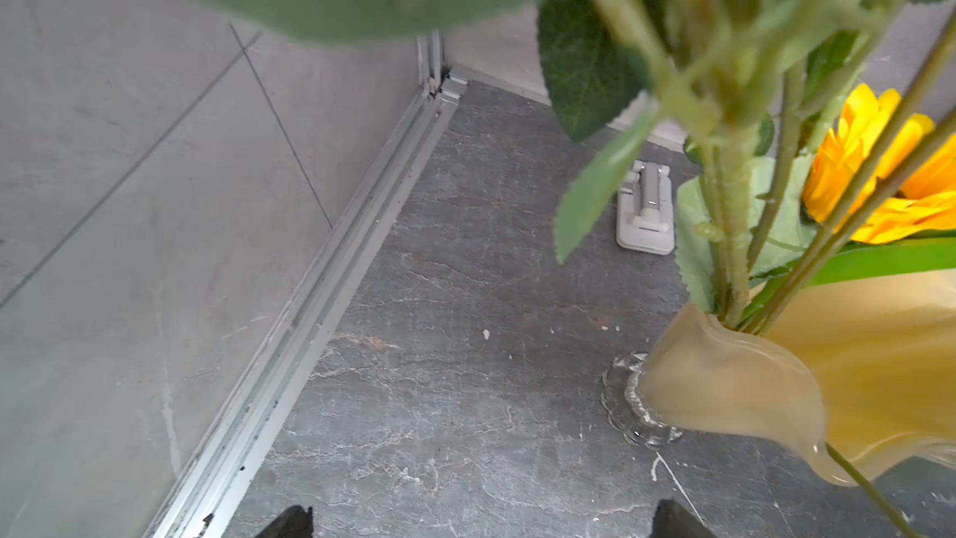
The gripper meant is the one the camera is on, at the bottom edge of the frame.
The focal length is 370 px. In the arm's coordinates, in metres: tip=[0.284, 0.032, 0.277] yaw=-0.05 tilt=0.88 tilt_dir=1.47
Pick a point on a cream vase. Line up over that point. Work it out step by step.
Cream vase: at (902, 375)
Spot straight below the gripper: (463, 502)
Error right in the picture ≈ 0.222 m
Error up in the picture ≈ 0.059 m
Picture right, in the arm's axes = (cos(yaw), sin(yaw)) = (cos(-0.05), sin(-0.05)) = (0.999, -0.050)
Picture up, in the arm's axes = (-sin(yaw), cos(yaw)) = (0.050, 0.999)
Move = error right * picture right + error up * picture up = 0.222 * (0.999, -0.050) + 0.059 * (0.050, 0.999) = (0.225, 0.048) m
Goal = tip + move = (0.284, 0.032) + (0.225, 0.048) = (0.509, 0.080) m
Length of the move = sqrt(0.225^2 + 0.048^2) = 0.230 m
Lined up already (within 0.02 m)? 0.230 >= 0.02, so no
